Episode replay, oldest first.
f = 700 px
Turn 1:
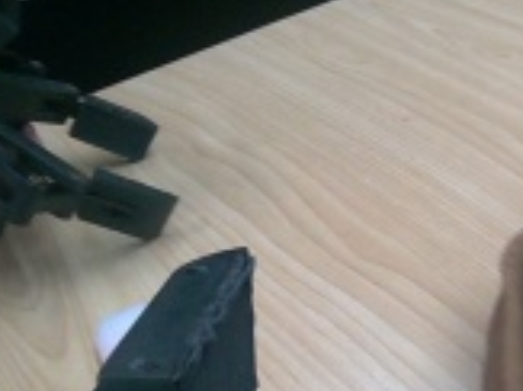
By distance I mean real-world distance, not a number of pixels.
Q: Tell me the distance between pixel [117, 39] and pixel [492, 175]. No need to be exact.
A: 37cm.
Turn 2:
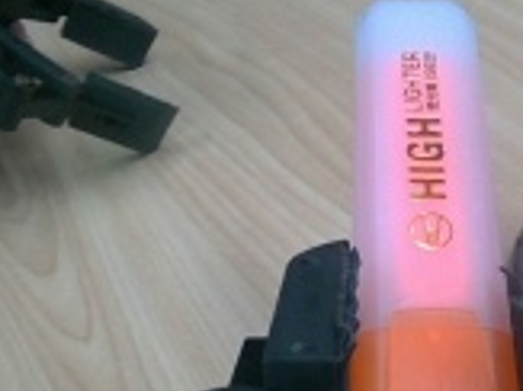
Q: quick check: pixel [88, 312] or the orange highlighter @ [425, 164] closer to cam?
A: The orange highlighter @ [425, 164].
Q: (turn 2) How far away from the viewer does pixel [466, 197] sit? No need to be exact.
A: 10cm.
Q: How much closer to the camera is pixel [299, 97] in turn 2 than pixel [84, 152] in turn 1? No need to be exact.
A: 8cm.
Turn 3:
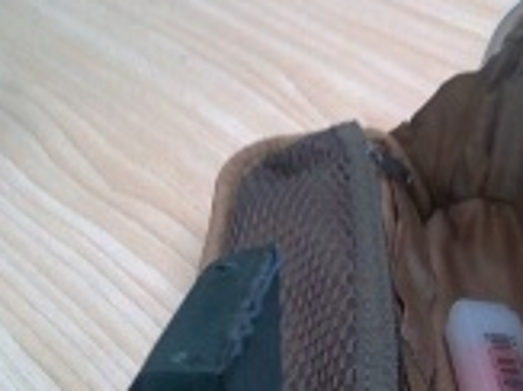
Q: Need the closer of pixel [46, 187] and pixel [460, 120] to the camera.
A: Pixel [460, 120].
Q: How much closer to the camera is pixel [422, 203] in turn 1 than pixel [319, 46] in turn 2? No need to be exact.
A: 5cm.
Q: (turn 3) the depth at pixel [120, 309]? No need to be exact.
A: 26cm.
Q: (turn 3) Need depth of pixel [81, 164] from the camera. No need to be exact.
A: 34cm.
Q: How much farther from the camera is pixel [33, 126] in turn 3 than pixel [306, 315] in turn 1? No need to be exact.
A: 10cm.
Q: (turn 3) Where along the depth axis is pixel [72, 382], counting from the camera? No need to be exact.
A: 24cm.
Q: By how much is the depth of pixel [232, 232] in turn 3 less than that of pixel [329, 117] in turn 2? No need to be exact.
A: 10cm.
